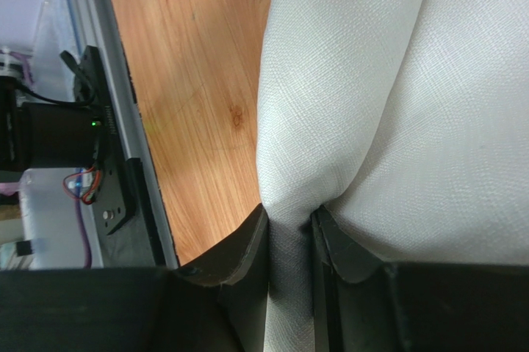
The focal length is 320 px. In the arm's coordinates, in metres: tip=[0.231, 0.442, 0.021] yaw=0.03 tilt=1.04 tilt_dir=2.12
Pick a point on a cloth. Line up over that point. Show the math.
Cloth: pixel (432, 100)
Spot straight below the gripper: (304, 208)
Offset right in the picture ≈ 0.061 m
Offset up in the picture ≈ 0.045 m
Picture right, in the arm's axes = (cos(yaw), sin(yaw)) = (cos(0.03), sin(0.03)) = (1.000, 0.030)
Picture up, in the arm's axes = (-sin(yaw), cos(yaw)) = (-0.030, 1.000)
Move = offset right × picture right + offset up × picture up = 0.061 × (1.000, 0.030) + 0.045 × (-0.030, 1.000) = (0.060, 0.047) m
Target = tip + move = (0.231, 0.442) + (0.060, 0.047) = (0.291, 0.489) m
Length of the move = √(0.060² + 0.047²) = 0.076 m
Lined up before the move (within 0.02 m)? 0.076 ≥ 0.02, so no
